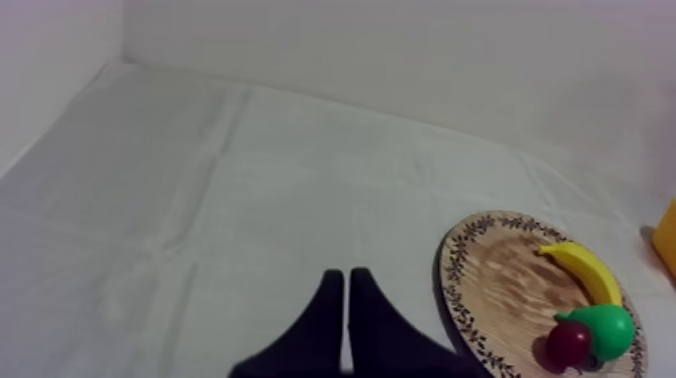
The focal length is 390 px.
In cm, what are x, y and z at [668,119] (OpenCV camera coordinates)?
(83.8, -18.6, 70.7)

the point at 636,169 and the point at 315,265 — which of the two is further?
the point at 636,169

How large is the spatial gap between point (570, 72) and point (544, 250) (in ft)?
1.405

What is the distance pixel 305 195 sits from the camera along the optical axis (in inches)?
17.91

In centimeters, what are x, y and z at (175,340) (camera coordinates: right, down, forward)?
(-12.5, 11.5, 26.7)

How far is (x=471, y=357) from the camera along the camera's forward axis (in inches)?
12.39

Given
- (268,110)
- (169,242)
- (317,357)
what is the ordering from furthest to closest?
(268,110)
(169,242)
(317,357)

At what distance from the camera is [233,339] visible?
28.1 cm

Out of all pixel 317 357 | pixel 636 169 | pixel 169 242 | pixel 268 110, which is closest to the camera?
pixel 317 357

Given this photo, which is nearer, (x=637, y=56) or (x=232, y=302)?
(x=232, y=302)

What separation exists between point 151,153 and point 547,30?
2.313 ft

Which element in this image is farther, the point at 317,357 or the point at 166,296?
the point at 166,296

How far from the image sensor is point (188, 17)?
1.942ft

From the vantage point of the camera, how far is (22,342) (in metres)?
0.212

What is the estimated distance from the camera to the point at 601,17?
59.4 centimetres

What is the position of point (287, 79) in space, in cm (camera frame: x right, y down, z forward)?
(-8.9, -19.8, 66.3)

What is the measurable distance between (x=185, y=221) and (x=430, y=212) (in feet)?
0.969

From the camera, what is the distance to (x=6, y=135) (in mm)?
335

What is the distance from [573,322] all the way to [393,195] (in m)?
0.272

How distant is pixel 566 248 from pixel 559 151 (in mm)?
385

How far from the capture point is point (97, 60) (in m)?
0.540

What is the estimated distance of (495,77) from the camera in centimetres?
66.9

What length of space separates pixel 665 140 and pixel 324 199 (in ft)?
3.036
